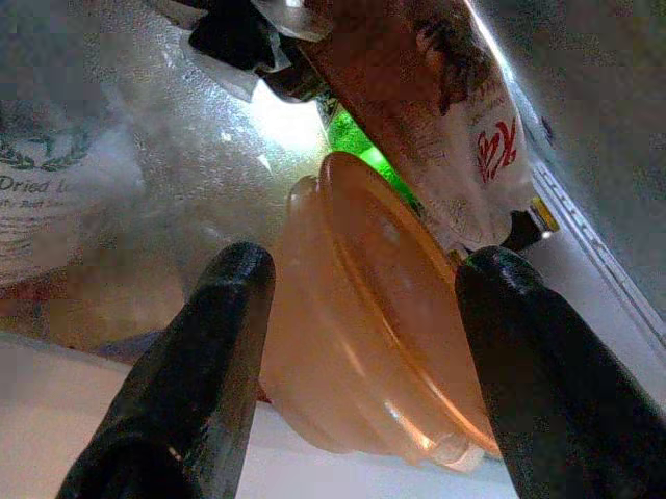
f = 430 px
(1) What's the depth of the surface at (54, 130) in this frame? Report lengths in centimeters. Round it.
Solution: 13
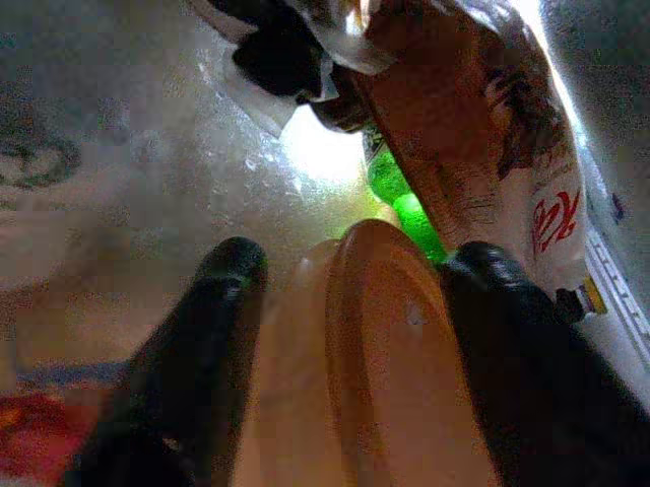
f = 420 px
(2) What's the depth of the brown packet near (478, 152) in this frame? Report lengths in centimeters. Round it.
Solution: 19
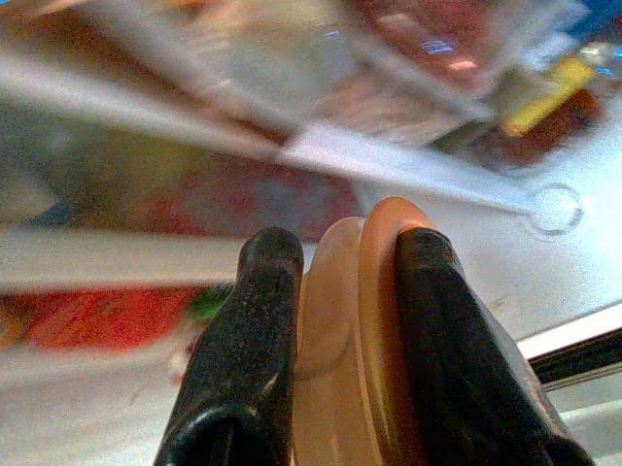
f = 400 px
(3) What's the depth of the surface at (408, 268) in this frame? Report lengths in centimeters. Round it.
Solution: 8
